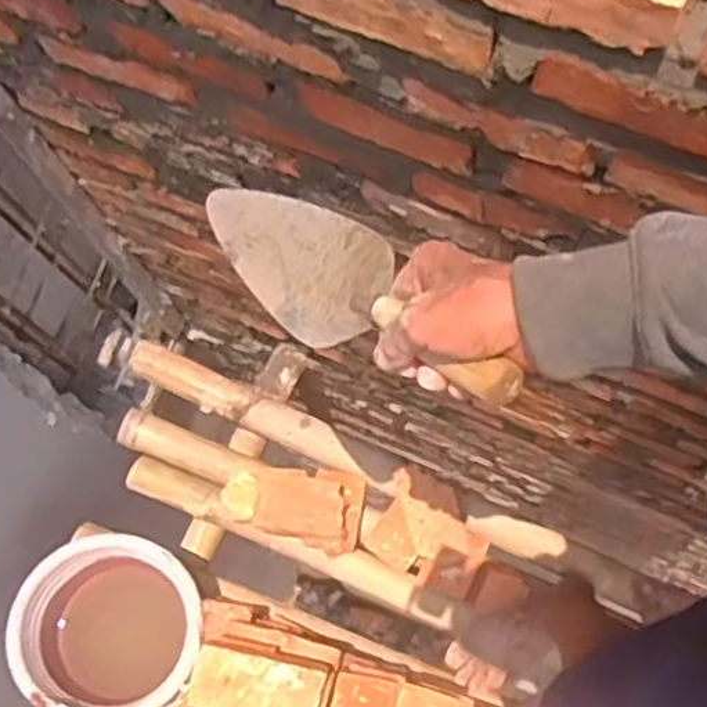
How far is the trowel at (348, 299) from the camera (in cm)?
60.0
